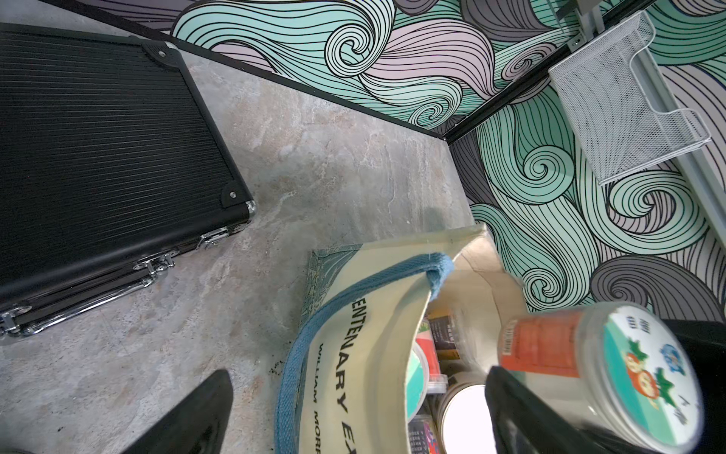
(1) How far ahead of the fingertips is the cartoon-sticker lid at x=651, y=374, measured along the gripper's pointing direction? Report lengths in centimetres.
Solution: about 4.3 centimetres
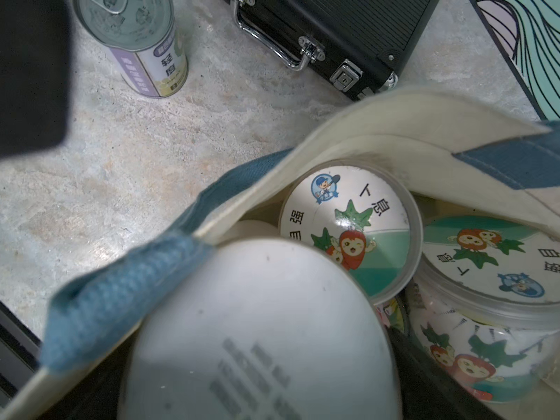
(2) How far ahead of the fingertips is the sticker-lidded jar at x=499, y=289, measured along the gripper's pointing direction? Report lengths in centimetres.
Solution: about 3.2 centimetres
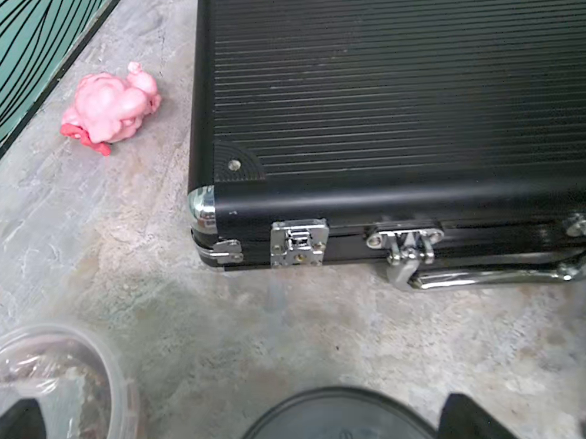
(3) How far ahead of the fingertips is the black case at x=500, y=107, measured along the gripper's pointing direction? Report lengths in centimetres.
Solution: about 12.9 centimetres
